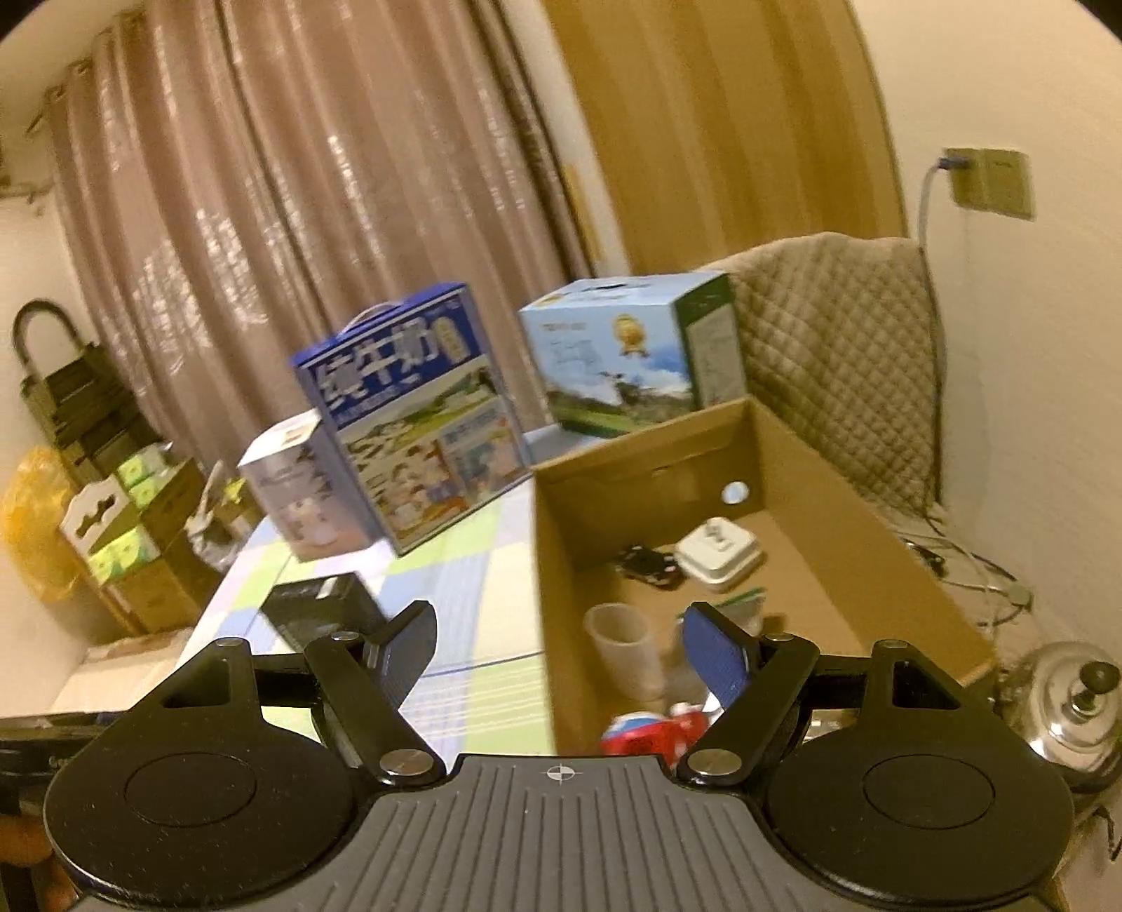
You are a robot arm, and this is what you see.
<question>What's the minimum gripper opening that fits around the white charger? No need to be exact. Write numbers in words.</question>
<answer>Six centimetres</answer>
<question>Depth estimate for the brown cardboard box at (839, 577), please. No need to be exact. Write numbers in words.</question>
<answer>Thirty-six centimetres</answer>
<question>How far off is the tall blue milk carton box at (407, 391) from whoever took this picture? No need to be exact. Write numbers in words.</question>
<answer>Fifty-nine centimetres</answer>
